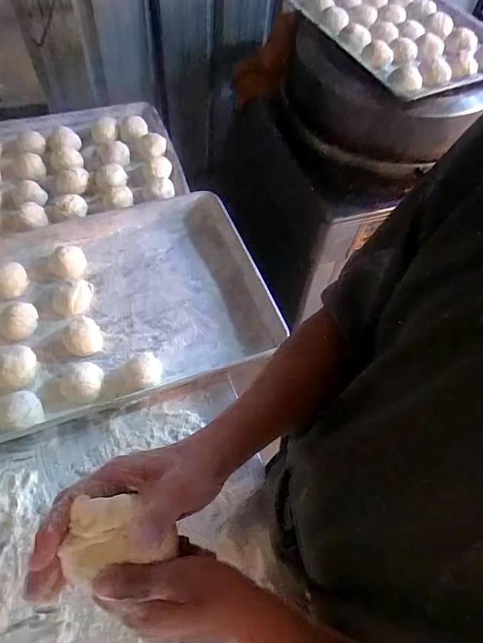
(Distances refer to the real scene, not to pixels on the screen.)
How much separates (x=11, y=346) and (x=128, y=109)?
672 millimetres

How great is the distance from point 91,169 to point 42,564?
93.3 centimetres

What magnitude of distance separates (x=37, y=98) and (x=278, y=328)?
0.842 m

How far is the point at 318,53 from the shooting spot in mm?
1060

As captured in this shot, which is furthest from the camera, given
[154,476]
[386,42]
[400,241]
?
[400,241]

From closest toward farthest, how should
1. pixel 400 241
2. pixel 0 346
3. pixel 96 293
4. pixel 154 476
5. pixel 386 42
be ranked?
pixel 154 476
pixel 0 346
pixel 96 293
pixel 386 42
pixel 400 241

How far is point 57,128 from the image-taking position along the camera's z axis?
3.471ft

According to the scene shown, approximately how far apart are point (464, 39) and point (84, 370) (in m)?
1.110

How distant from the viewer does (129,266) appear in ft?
2.742

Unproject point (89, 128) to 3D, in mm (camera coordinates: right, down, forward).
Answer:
(-365, -451, 1068)

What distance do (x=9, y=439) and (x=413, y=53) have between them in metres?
1.153

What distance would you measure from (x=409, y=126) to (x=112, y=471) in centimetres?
105.7

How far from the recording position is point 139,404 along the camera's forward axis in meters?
0.670

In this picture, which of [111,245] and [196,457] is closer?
[196,457]

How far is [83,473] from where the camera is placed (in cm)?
60.4

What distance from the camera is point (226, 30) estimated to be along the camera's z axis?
154.2 centimetres

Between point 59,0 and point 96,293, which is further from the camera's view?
point 59,0

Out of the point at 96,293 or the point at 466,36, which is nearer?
the point at 96,293

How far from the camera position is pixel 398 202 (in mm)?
1158

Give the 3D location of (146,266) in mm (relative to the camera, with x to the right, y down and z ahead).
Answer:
(-187, -100, 843)

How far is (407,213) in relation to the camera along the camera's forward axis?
3.821ft

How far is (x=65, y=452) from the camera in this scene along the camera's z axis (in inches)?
24.54

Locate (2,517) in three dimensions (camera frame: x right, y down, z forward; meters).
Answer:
(-0.340, 0.280, 0.560)
